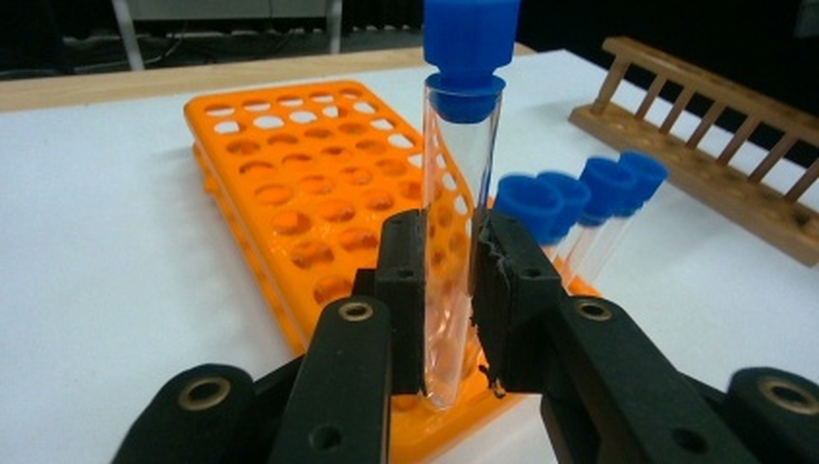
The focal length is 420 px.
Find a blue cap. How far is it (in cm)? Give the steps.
Position in the image: (528, 198)
Endpoints: (498, 193), (553, 218)
Size in the image = sqrt((553 - 498)^2 + (218 - 193)^2) = 60 px
Real size: about 1.2 cm
Distance from the camera = focal length * real size / size in the image = 420 * 1.2 / 60 = 8.4 cm
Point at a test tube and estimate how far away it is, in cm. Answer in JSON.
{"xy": [646, 169], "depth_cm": 13.9}
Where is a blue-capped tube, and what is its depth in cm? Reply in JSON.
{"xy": [470, 26], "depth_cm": 6.0}
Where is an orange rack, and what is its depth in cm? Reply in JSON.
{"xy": [308, 151], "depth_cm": 23.7}
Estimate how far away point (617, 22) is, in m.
1.050
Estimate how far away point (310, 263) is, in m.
0.177
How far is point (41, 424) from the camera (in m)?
0.158
